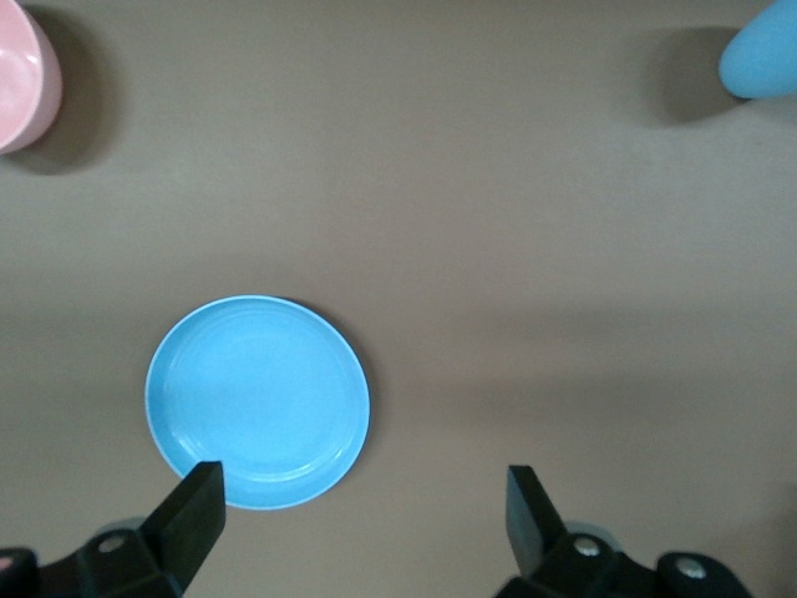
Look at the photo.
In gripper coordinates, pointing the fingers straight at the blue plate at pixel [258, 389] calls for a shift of 11.8cm to the left and 5.4cm down.
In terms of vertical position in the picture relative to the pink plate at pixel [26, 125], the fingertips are further down.
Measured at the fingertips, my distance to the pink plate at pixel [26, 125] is 38.0cm.
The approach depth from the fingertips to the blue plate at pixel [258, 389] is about 27.5cm.
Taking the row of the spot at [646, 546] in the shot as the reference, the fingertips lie above it.
